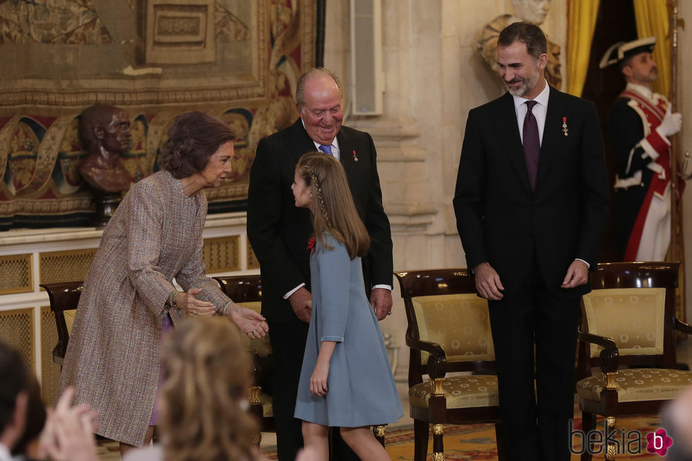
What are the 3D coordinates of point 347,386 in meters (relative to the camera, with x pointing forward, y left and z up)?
(7.15, -0.01, -0.56)

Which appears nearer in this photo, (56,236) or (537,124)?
(537,124)

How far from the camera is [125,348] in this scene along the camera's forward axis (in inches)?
279

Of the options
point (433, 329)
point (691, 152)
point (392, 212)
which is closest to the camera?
point (433, 329)

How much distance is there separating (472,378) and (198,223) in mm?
2092

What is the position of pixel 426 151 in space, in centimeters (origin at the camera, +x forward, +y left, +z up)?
(1340, -55, 54)

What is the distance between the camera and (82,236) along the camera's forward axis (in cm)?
1148

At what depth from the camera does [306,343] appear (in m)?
7.72

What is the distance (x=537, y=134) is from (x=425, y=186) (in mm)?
5165

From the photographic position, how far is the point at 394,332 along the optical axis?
1328cm

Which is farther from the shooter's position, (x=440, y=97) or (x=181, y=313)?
(x=440, y=97)

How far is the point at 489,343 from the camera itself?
30.5 ft

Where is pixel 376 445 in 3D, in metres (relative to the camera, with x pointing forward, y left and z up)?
(7.27, -0.11, -0.79)

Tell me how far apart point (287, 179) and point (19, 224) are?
3733 millimetres

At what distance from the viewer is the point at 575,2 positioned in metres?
14.7

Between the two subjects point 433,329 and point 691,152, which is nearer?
point 433,329

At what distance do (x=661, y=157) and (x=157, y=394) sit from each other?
7.86m

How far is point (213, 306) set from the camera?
6888mm

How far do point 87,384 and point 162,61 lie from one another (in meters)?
5.34

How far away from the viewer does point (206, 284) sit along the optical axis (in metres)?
7.61

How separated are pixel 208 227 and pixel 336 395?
5.67 metres

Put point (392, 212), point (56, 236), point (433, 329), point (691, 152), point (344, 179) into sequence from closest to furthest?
point (344, 179) < point (433, 329) < point (56, 236) < point (392, 212) < point (691, 152)

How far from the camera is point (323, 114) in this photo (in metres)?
7.63
